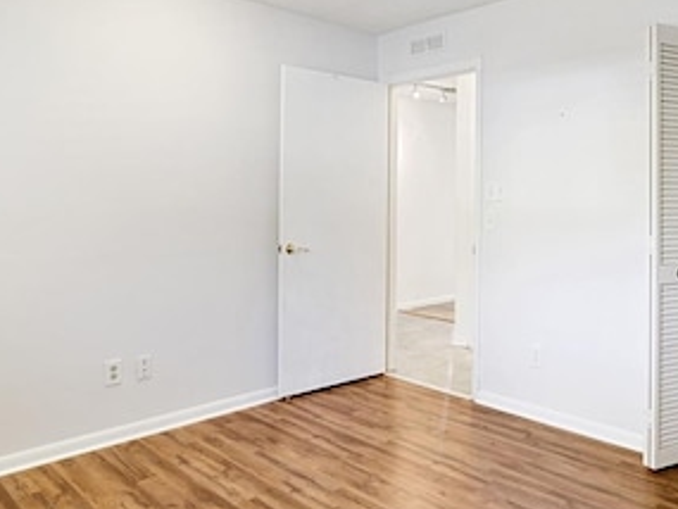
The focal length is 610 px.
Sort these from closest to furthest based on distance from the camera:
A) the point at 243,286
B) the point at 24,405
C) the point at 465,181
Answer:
the point at 24,405
the point at 243,286
the point at 465,181

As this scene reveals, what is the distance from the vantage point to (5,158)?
3.25 m

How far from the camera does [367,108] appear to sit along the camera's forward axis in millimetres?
4451

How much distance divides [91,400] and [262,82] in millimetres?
2103

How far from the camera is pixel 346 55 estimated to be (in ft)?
14.6

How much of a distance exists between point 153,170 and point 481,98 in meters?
2.03

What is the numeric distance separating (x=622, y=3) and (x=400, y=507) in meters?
2.78

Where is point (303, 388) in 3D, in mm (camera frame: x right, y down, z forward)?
(-184, 883, 4277)

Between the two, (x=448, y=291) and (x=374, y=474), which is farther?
(x=448, y=291)

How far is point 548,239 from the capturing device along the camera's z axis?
3507 millimetres

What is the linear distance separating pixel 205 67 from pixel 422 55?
4.85ft

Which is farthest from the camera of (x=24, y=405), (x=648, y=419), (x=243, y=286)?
(x=243, y=286)

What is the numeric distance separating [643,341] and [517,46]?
6.28 ft

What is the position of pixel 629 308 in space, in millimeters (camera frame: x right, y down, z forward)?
(1582, 288, 3099)

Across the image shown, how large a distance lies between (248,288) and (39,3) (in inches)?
75.8

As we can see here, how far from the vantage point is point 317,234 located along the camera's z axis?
4277 mm

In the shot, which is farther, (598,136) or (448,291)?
(448,291)

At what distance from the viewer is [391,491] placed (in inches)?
113

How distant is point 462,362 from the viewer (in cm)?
501

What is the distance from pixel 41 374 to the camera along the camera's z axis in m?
3.44

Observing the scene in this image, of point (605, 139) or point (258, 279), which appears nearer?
point (605, 139)

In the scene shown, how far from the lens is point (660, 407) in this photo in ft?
9.19

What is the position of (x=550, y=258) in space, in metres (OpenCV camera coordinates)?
(1.29, 0.02, 3.50)
